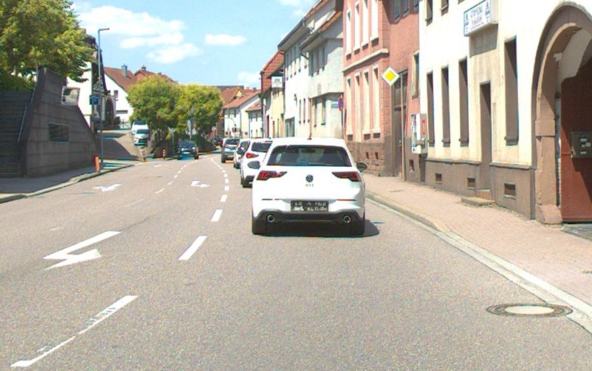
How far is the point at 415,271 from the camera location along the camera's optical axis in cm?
1200

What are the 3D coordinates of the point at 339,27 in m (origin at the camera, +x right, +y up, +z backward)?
(2.04, 7.06, -50.37)

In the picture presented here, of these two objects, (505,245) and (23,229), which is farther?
(23,229)

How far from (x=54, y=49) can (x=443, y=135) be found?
106ft

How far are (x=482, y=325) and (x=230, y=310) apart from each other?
2.22m

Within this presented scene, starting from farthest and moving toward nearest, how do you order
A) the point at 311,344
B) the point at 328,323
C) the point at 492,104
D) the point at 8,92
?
1. the point at 8,92
2. the point at 492,104
3. the point at 328,323
4. the point at 311,344

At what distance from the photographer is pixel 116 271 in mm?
12203

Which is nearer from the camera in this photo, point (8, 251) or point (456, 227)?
point (8, 251)

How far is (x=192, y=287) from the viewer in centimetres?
1088

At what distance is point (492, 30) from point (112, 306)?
12.7 meters

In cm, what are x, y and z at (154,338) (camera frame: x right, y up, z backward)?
(-103, -107, -817)

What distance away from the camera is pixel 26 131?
41917mm

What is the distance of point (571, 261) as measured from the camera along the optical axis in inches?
487

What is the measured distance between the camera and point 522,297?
1000 centimetres

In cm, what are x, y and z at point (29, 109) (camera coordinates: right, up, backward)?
(-1088, 303, -4569)

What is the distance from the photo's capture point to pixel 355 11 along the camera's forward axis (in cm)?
4242

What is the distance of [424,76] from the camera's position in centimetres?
2861

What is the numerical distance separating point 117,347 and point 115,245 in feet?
24.0

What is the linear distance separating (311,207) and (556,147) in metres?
4.45

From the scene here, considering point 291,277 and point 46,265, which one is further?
point 46,265

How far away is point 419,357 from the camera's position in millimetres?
7384

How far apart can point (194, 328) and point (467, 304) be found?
2607mm

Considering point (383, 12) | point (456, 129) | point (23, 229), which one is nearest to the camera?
point (23, 229)
